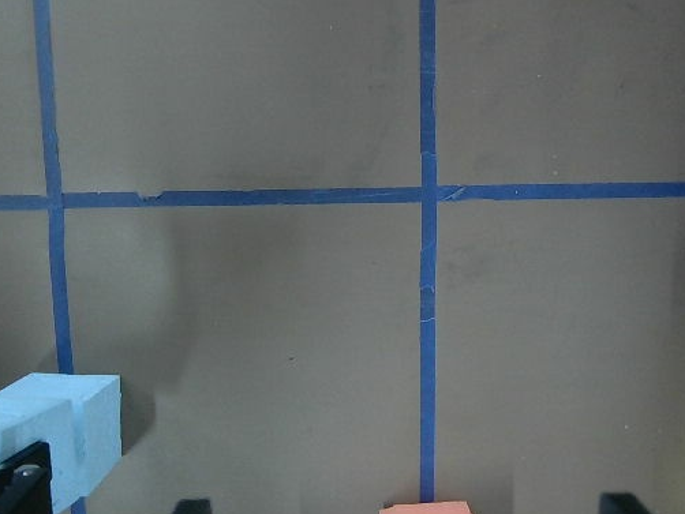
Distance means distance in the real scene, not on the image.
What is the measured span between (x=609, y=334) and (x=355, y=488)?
0.667ft

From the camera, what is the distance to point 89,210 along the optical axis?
1.382 ft

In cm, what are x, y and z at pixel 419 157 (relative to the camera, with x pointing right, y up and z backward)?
(5.0, 6.4, -41.3)

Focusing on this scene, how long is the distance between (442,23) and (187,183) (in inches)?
7.55

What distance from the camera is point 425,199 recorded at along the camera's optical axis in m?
0.416

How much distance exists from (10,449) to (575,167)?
0.364 m

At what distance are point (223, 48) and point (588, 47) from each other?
0.758 feet

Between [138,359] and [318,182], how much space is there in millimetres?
171

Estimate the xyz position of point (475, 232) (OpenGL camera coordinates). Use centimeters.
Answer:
(8.8, 1.6, -41.7)

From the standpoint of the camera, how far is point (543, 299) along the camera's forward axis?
42.1 centimetres

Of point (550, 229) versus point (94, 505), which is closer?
point (550, 229)

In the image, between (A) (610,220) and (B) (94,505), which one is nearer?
(A) (610,220)

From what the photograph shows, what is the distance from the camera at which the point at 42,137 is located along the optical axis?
1.367 feet

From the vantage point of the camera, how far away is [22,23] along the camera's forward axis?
0.410 metres

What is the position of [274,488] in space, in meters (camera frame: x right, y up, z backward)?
(-0.047, -0.162, -0.439)

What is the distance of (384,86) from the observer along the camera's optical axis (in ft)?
1.340

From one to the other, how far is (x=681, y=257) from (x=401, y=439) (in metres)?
0.223

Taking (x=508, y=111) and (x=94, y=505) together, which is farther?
(x=94, y=505)

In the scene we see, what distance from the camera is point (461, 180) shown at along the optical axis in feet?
1.357

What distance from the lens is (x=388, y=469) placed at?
435mm

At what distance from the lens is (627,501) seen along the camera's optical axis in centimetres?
13.4
